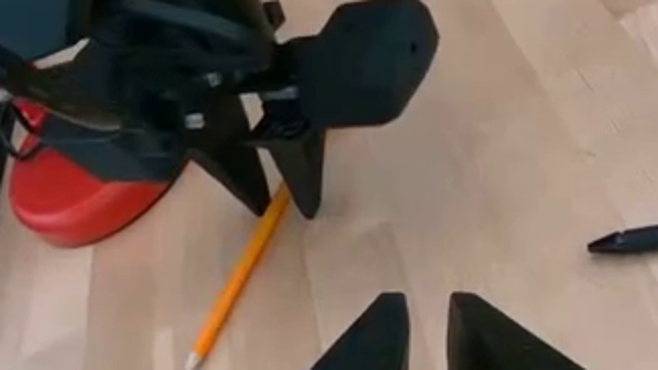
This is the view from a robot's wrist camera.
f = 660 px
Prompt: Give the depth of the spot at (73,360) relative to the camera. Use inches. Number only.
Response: 14.3

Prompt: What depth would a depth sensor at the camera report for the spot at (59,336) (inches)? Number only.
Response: 15.0

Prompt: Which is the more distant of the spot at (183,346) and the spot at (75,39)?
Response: spot at (183,346)

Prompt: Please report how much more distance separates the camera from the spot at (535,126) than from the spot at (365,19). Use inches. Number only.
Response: 1.8

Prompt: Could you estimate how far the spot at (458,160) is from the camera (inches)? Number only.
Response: 12.7

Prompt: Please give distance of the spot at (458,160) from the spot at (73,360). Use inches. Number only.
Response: 9.3

